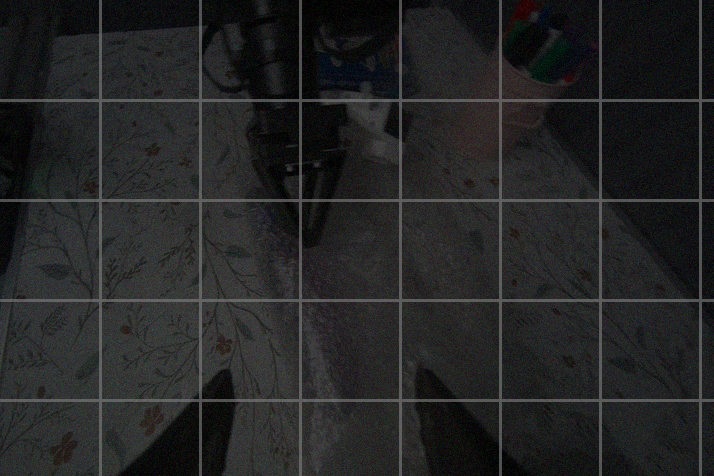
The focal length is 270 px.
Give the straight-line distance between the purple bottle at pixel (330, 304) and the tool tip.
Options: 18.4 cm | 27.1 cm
18.4 cm
